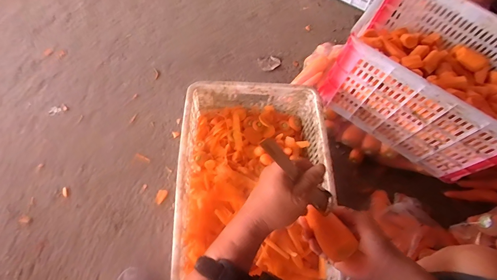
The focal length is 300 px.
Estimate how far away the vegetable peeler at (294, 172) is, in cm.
43.2
